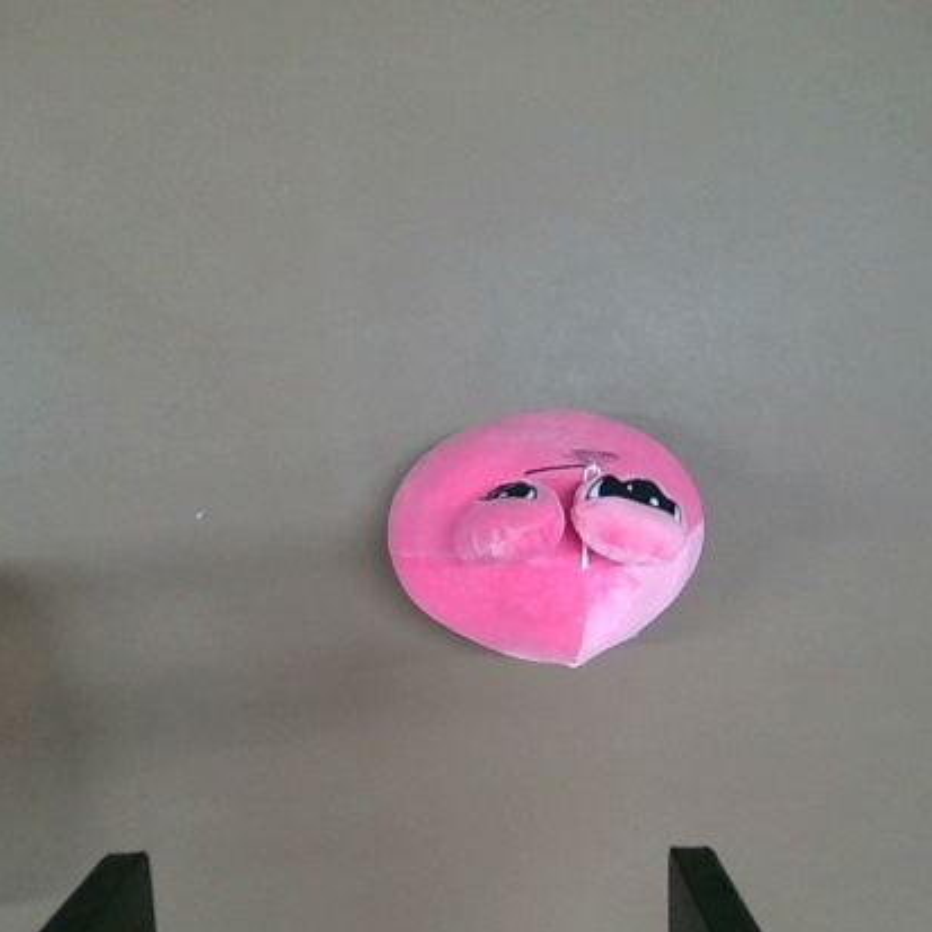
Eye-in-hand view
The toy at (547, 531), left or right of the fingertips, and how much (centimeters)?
right by 5.0cm
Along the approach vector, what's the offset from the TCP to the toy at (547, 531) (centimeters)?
approximately 25.9cm
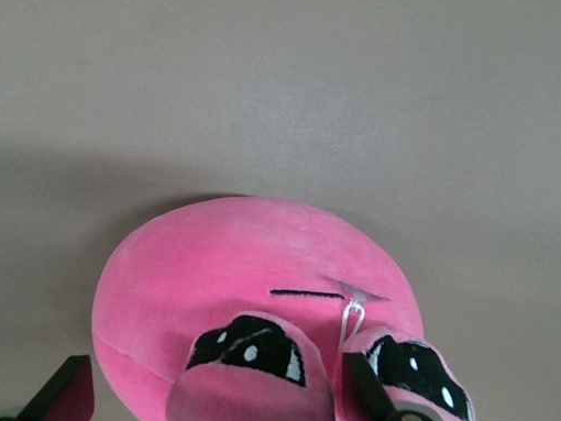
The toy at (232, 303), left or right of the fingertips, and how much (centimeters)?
right by 0.6cm
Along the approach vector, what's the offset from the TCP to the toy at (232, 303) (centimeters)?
approximately 1.6cm
